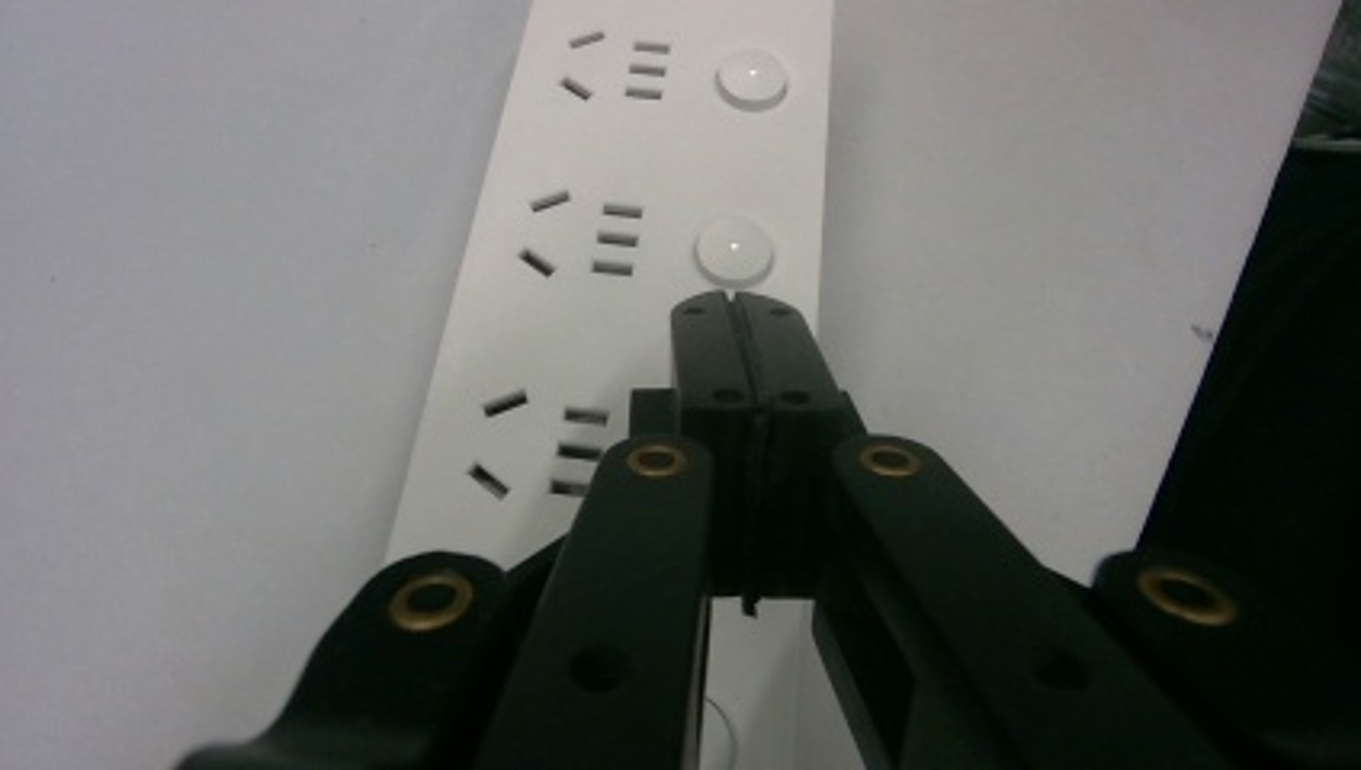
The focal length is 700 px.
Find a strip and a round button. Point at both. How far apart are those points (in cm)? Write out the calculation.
Strip: at (643, 142), depth ~ 14.4 cm
Round button: at (733, 251), depth ~ 13.5 cm
Difference in the image plane ~ 3.0 cm
Depth difference = 14.4 - 13.5 = 0.9 cm
Distance = sqrt(difference in the image plane**2 + depth difference**2) = sqrt(3.0**2 + 0.9**2) = 3.1 cm
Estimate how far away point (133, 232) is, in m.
0.170
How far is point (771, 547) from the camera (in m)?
0.083
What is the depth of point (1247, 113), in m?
0.188
